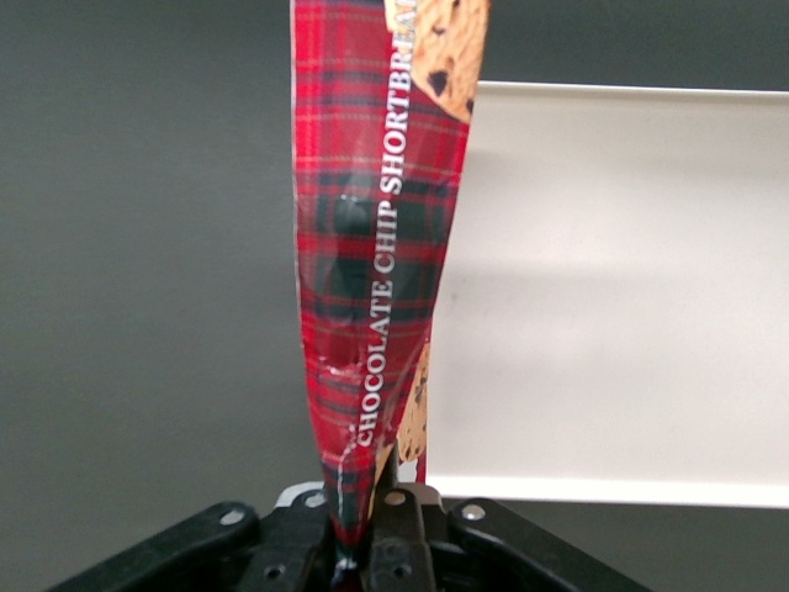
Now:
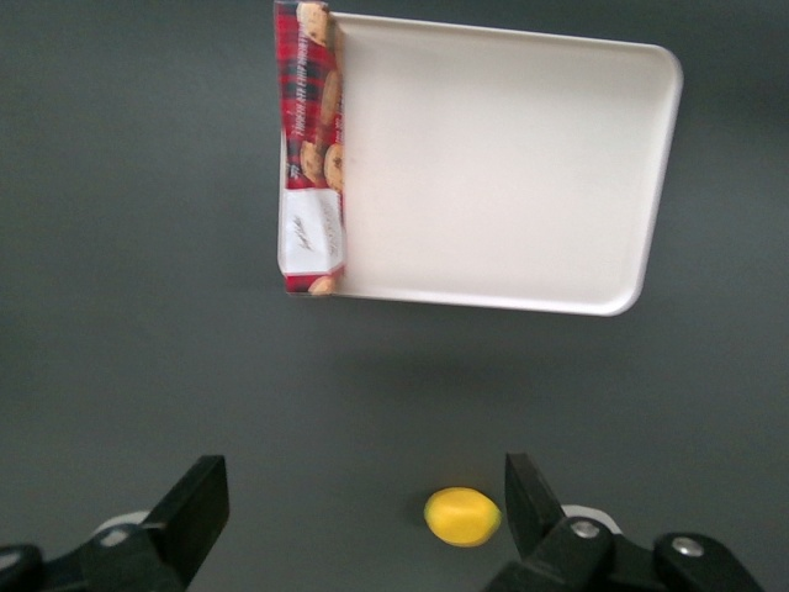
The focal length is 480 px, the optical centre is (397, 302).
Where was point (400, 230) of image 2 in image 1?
[521, 391]
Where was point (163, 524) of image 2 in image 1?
on the gripper
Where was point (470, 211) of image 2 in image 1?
[628, 360]
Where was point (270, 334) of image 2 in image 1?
hidden
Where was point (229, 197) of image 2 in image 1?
[264, 355]
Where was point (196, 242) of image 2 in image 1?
[216, 420]
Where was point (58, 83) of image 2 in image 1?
[11, 206]
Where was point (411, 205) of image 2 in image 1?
[537, 355]
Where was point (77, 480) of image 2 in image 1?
out of view
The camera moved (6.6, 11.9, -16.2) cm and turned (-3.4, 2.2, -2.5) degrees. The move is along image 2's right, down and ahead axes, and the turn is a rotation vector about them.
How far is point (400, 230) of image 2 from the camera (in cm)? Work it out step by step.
Same point in image 1: (521, 391)
Lens distortion: small
Without the rotation = (521, 391) rotated by (3.4, -2.2, 2.5) degrees = (497, 366)
Parallax in y = 366 − 230 = 136 px
Pixels from centre = 366 − 302 = 64 px
Depth = (focal length × move down − pixels from centre × move ahead) / parallax = (480 × 11.9 − 64 × (-16.2)) / 136 = (5712 − (-1036.8)) / 136 = 6748.8 / 136 = 49.6 cm
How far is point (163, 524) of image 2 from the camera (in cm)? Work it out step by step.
Same point in image 1: it moves with the camera, so can't triangulate
Depth by eye ≈ 11.2 cm
